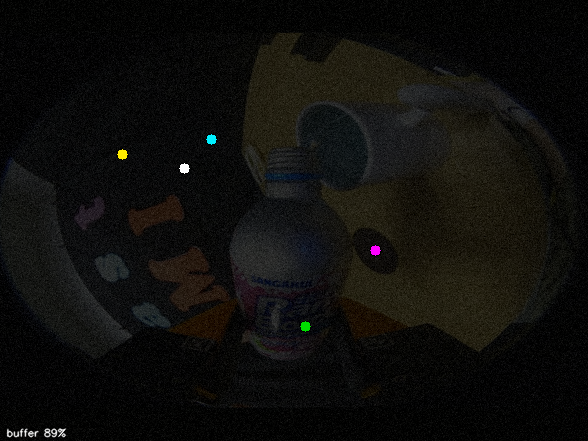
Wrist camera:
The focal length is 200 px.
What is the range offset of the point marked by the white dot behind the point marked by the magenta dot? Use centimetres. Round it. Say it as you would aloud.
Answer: forty-one centimetres
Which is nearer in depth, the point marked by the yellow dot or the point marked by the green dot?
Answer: the point marked by the green dot
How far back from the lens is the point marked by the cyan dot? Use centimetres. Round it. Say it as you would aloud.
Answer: sixty-six centimetres
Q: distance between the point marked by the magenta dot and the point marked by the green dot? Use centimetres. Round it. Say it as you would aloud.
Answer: seventeen centimetres
